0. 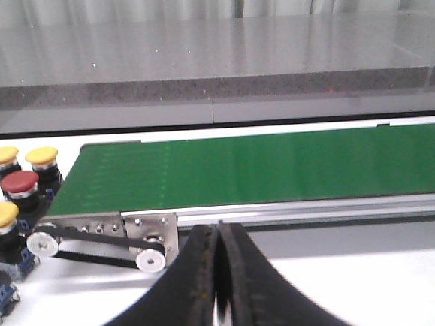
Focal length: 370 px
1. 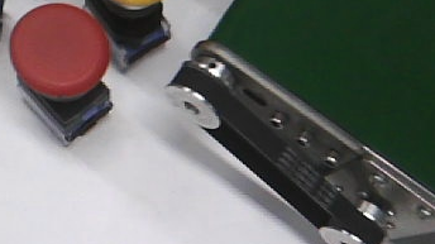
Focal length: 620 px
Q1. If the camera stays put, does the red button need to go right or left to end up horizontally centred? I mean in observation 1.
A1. right

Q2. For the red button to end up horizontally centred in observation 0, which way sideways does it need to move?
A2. right

